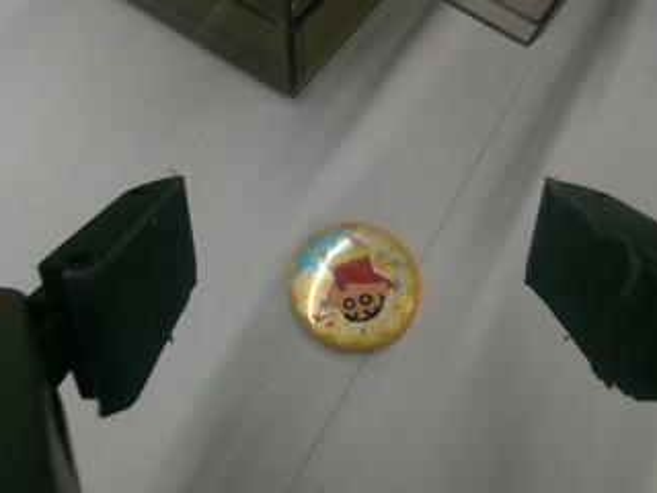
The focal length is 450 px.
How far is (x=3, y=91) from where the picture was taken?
0.177 meters

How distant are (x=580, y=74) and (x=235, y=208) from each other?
0.512 ft

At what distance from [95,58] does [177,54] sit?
0.034m

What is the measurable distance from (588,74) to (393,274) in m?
0.129

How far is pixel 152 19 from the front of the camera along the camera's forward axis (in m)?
0.192

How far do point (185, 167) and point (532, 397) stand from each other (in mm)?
145

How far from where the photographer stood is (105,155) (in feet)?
0.552

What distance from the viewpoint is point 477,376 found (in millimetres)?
144

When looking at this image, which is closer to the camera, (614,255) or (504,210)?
(614,255)

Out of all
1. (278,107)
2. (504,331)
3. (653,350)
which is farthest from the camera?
(278,107)

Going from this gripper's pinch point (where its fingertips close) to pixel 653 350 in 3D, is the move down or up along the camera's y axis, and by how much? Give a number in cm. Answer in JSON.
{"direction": "down", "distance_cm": 2.1}

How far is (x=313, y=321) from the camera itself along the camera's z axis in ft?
0.470

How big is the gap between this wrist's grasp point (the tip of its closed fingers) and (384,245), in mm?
47

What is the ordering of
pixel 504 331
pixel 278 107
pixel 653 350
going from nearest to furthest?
pixel 653 350, pixel 504 331, pixel 278 107

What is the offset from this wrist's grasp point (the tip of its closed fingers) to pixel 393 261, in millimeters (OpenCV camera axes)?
(16, 10, 43)

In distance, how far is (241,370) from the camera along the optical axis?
0.468ft

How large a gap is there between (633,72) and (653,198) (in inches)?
2.39

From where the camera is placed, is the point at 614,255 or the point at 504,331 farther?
the point at 504,331

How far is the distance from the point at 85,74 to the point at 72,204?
0.058 m

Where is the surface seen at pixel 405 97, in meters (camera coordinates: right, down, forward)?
(0.031, -0.061, 0.181)

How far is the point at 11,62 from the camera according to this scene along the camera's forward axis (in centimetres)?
18.2

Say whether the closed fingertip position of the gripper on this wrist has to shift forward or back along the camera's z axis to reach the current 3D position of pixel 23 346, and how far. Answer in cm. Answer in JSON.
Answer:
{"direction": "back", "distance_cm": 4.9}

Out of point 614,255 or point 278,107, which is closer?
point 614,255

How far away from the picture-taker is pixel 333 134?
0.569 feet

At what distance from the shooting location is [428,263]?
15.7 cm

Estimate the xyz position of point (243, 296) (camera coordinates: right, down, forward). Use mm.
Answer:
(-29, 17, 151)

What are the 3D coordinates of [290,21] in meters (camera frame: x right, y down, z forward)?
(-0.013, -0.074, 0.146)
